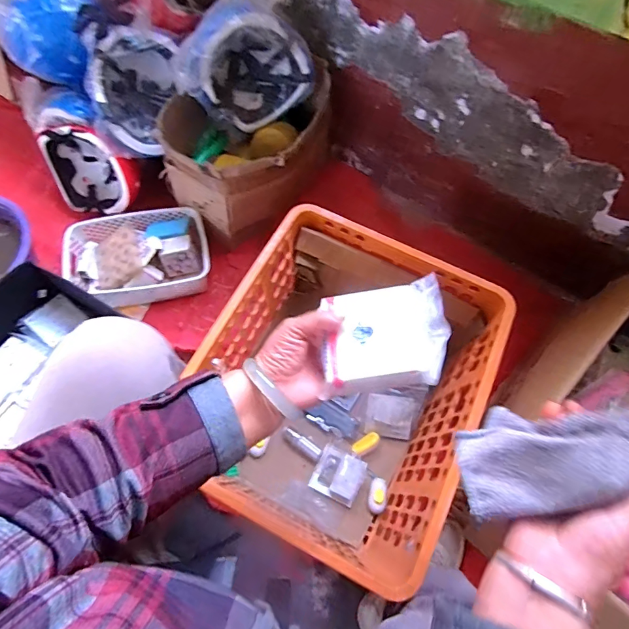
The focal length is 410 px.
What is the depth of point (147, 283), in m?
0.87
